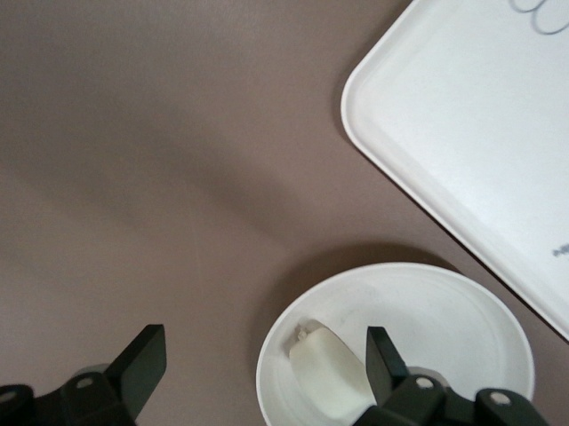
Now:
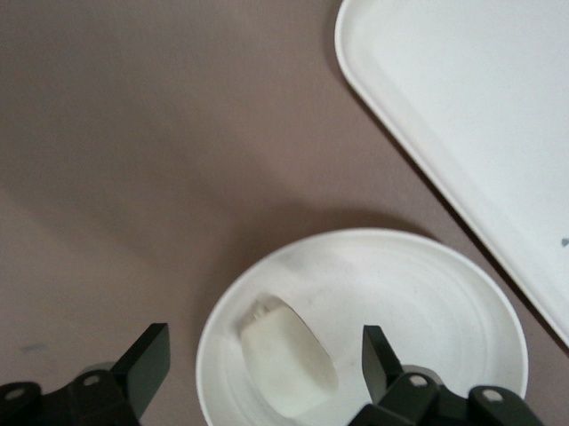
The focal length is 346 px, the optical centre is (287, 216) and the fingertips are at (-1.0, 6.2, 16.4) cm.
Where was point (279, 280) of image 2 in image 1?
[316, 306]
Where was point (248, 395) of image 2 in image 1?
[299, 402]
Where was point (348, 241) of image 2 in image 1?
[371, 272]
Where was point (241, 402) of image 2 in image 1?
[294, 408]
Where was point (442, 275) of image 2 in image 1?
[451, 292]
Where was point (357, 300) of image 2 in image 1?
[382, 316]
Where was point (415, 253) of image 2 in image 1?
[426, 275]
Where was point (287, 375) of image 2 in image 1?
[330, 384]
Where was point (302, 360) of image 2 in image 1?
[341, 370]
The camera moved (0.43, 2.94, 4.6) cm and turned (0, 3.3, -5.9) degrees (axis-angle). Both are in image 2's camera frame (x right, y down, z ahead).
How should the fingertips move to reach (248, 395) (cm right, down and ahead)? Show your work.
In image 1: (299, 402)
Lens distortion: small
Corrected for the turn = (299, 402) rotated by (0, -3.3, 5.9) degrees = (260, 401)
Parallax in x = 260 − 248 = 12 px
Pixels from centre = 260 − 287 = -27 px
Depth = (focal length × move right − pixels from centre × move ahead) ÷ parallax = (346 × 0.43 − (-27) × 4.6) ÷ 12 = (148.78 − (-124.2)) ÷ 12 = 272.98 ÷ 12 = 22.7 cm
Right of the camera = (x − centre x) × depth ÷ focal length = (248 − 287) × 22.7 ÷ 346 = -2.6 cm
Down from the camera = (y − centre y) × depth ÷ focal length = (395 − 216) × 22.7 ÷ 346 = 11.7 cm
From the fingertips = (right, down, depth) − fingertips = (-2.6, 11.7, 22.7) − (-1.0, 6.2, 16.4) = (-1.6, 5.5, 6.3) cm
Between the fingers? no
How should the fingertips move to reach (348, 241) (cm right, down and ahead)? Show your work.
In image 1: (371, 272)
Lens distortion: small
Corrected for the turn = (371, 272) rotated by (0, -3.3, 5.9) degrees = (344, 279)
Parallax in y = 279 − 241 = 38 px
Pixels from centre = 279 − 216 = 63 px
Depth = (focal length × move down − pixels from centre × move ahead) ÷ parallax = (346 × 2.94 − 63 × 4.6) ÷ 38 = (1017.24 − 289.8) ÷ 38 = 727.44 ÷ 38 = 19.1 cm
Right of the camera = (x − centre x) × depth ÷ focal length = (348 − 287) × 19.1 ÷ 346 = 3.4 cm
Down from the camera = (y − centre y) × depth ÷ focal length = (241 − 216) × 19.1 ÷ 346 = 1.4 cm
From the fingertips = (right, down, depth) − fingertips = (3.4, 1.4, 19.1) − (-1.0, 6.2, 16.4) = (4.4, -4.8, 2.7) cm
Between the fingers? no
